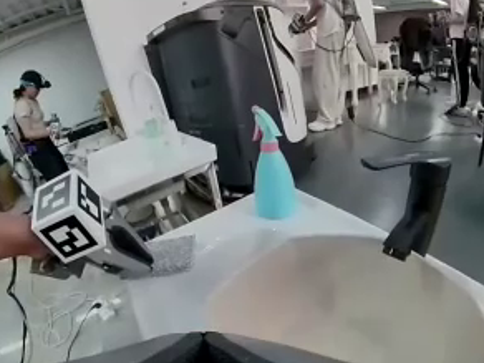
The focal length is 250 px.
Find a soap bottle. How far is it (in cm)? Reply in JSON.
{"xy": [274, 181], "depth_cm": 46.1}
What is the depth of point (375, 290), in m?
0.273
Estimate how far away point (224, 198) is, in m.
1.442
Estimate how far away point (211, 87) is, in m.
1.157
